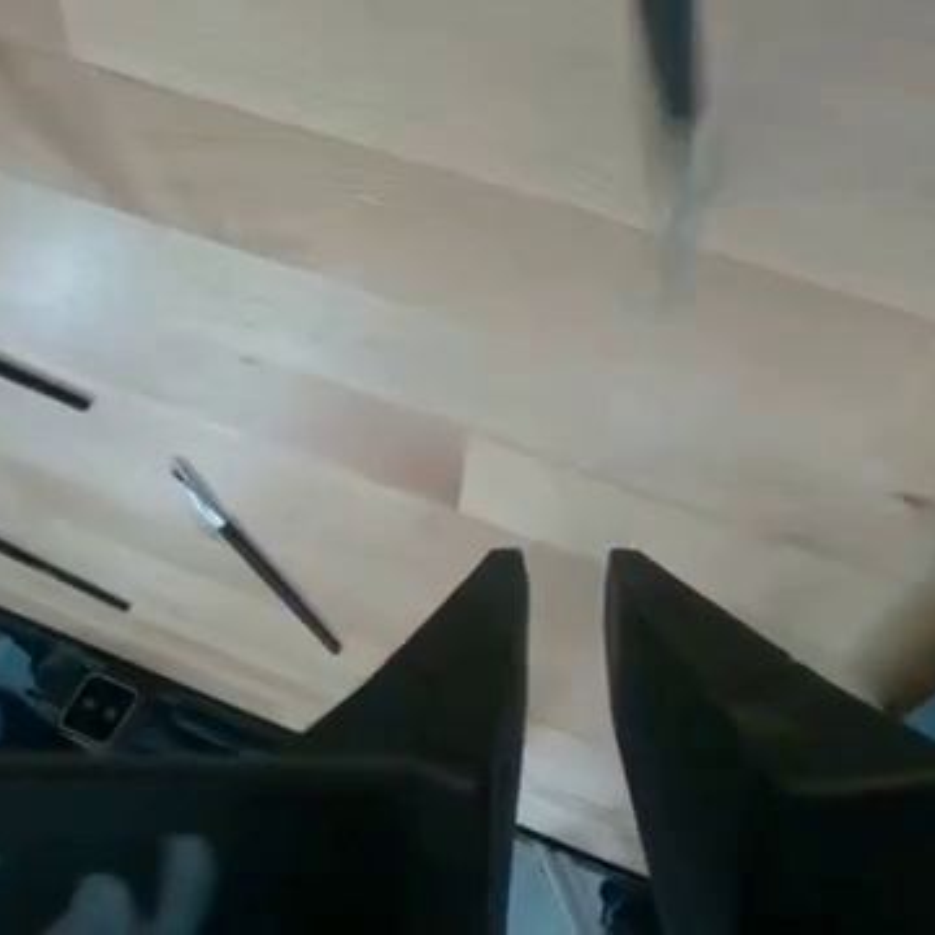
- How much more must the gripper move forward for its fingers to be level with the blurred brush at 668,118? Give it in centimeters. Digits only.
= 9.8
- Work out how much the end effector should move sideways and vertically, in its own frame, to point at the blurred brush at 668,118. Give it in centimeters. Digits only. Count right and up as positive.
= +2.9, +6.2
